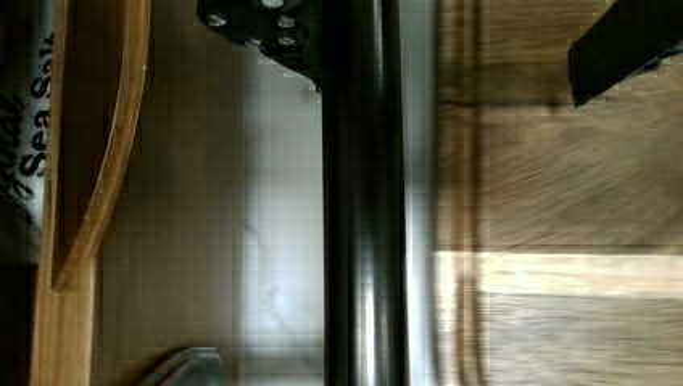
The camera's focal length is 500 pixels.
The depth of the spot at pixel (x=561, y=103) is nineteen centimetres.
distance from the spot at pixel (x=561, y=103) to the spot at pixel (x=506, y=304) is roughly eight centimetres
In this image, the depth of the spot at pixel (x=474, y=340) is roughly eighteen centimetres.
